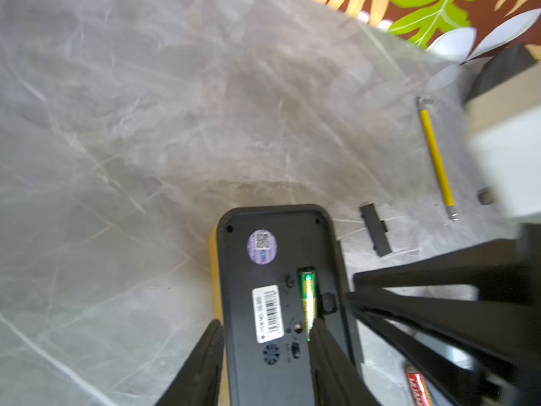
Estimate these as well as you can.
<question>Would a leftward swipe starting at the green battery at x=307, y=276, as seen by the camera, head toward the red battery at x=416, y=384? Format: JSON</question>
<answer>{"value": "no"}</answer>
<question>Suppose the gripper picks items starting from the bottom of the frame and working up. Which of the green battery at x=307, y=276 or the red battery at x=416, y=384 does it pick second? Format: JSON</question>
<answer>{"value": "the green battery"}</answer>
<question>If the image were rotated by 180 degrees, would the red battery at x=416, y=384 lie to the right or left of the green battery at x=307, y=276? Format: JSON</question>
<answer>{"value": "left"}</answer>
